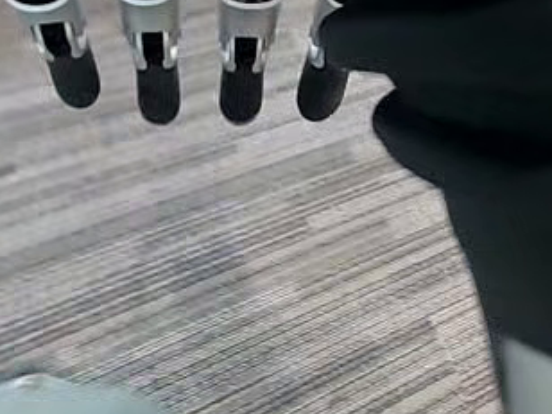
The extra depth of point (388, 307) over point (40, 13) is 48 cm.
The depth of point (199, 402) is 52 cm.
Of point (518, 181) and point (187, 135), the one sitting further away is point (187, 135).
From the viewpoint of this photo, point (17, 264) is 51 cm away.
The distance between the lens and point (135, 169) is 57 cm.
